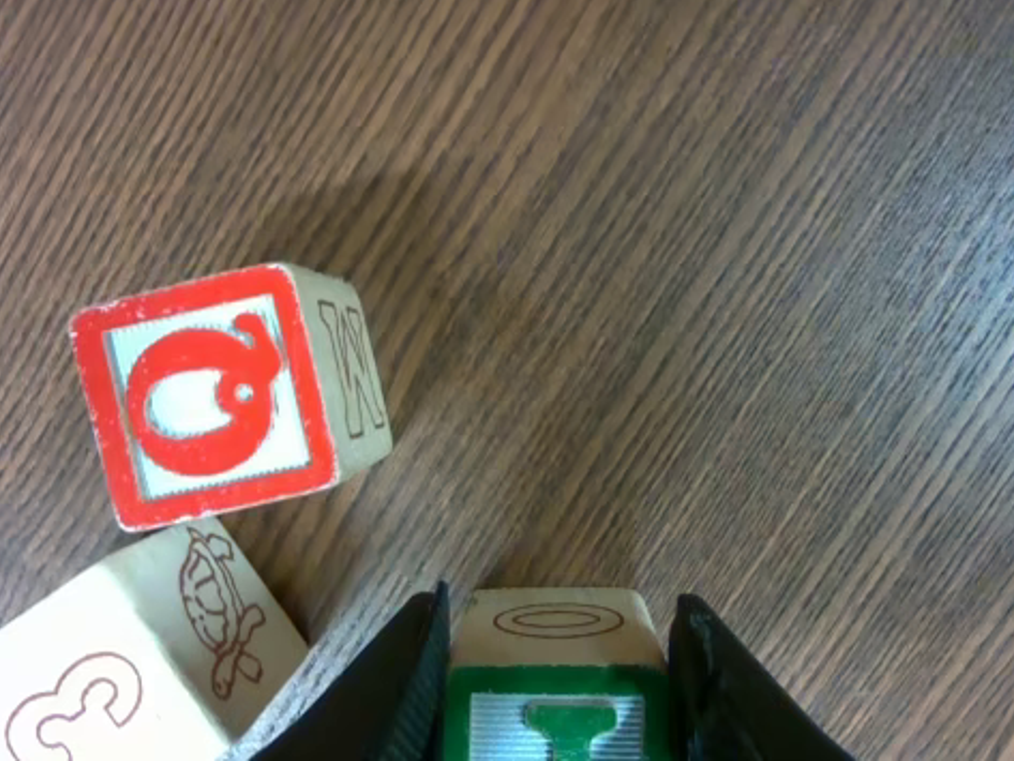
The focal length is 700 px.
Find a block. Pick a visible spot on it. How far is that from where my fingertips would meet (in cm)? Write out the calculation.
Where the fingertips would meet: pixel (557, 629), depth ≈ 9.5 cm
Block: pixel (226, 361), depth ≈ 8.8 cm
Ahead = object depth - fingertip depth = 8.8 - 9.5 = -0.7 cm
Right of the fingertips ≈ -4.2 cm
Down from the fingertips ≈ -3.6 cm
Distance = sqrt(ahead^2 + right^2 + down^2) = sqrt((-0.7)^2 + (-4.2)^2 + (-3.6)^2) = 5.6 cm
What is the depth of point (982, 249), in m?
0.118
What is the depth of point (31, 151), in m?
0.117
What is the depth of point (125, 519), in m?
0.089
